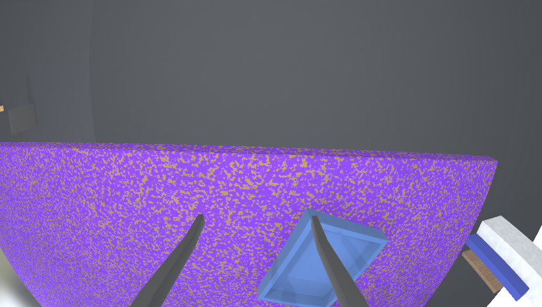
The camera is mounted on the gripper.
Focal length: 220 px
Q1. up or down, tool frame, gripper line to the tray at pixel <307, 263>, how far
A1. The tray is 13.8 cm down.

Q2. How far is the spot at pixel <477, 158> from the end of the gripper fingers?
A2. Estimated at 36.1 cm.

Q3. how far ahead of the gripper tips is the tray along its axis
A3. About 8.4 cm along the axis.

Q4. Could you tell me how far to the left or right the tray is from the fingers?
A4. I'd say 6.1 cm right.

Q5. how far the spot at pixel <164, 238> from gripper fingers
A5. 18.8 cm, roughly.

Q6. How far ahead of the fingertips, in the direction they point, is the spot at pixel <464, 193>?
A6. Around 9.2 cm forward.

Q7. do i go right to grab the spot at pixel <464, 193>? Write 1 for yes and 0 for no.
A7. 1

